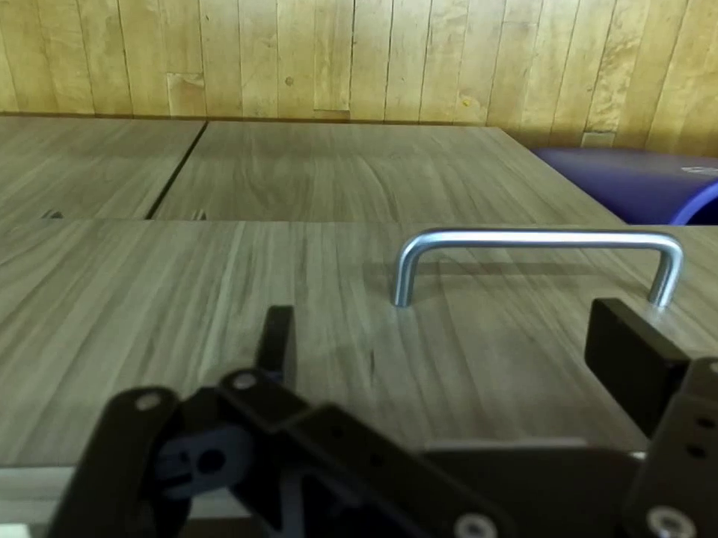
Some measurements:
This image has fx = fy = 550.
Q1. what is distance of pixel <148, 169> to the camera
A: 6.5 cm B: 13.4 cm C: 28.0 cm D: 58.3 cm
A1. D

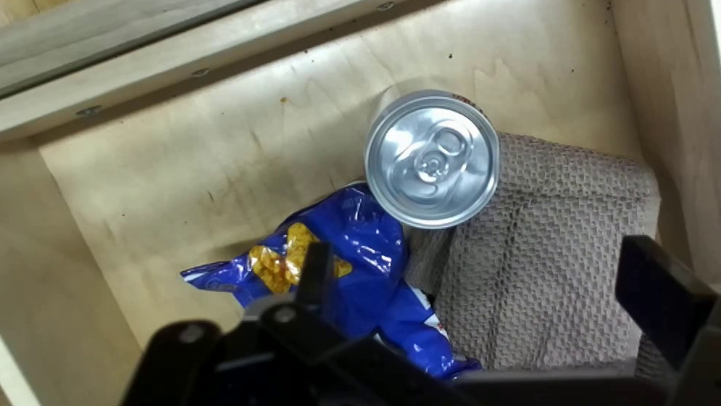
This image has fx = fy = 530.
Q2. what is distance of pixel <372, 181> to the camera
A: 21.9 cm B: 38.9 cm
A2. A

